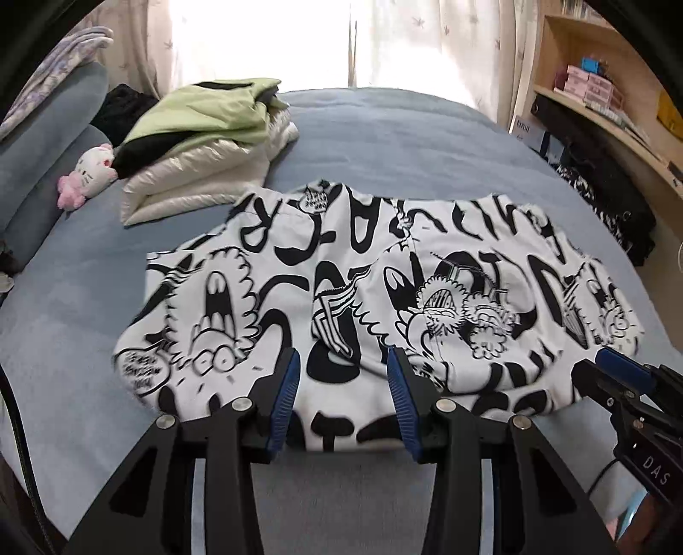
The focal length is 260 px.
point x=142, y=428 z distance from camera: 14.9 centimetres
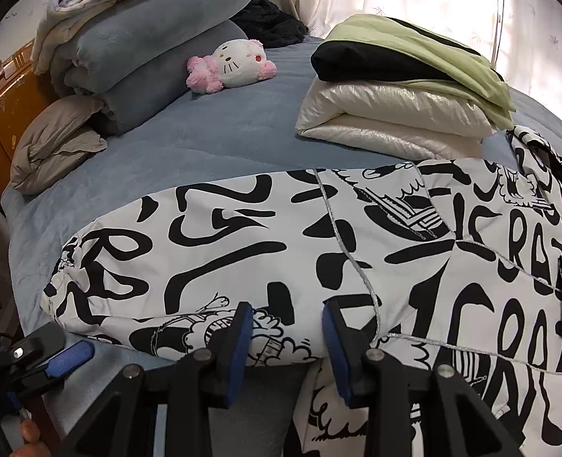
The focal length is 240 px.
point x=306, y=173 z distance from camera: 26.9 centimetres
